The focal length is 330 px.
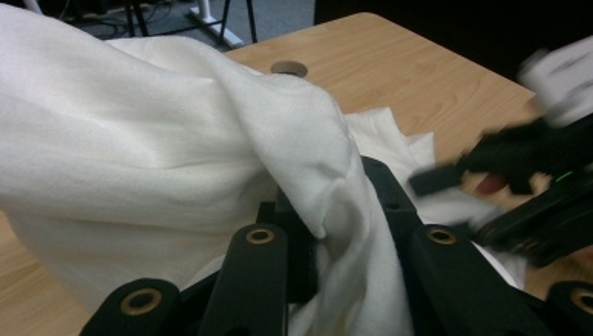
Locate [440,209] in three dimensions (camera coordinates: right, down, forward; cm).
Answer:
(11.6, 3.3, 26.5)

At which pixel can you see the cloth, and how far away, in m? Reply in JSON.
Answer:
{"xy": [166, 151], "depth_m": 0.124}

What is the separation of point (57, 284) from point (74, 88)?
6.86 inches

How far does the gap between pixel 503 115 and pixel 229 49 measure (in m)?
1.481

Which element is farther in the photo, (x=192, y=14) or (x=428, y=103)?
(x=192, y=14)

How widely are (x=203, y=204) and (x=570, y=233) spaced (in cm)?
18.8

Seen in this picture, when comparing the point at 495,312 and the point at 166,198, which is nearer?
the point at 495,312

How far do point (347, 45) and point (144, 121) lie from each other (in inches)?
16.94

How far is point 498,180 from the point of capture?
250mm

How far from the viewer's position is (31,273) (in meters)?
0.235

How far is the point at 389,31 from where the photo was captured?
1.778 ft

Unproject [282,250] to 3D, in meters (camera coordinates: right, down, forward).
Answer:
(-0.003, 0.017, 0.069)

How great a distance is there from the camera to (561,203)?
0.586ft

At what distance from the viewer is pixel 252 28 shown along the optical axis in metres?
1.390

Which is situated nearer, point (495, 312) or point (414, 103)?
point (495, 312)

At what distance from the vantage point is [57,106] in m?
0.122

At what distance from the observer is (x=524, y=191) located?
244 mm

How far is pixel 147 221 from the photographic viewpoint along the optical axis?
0.399 feet
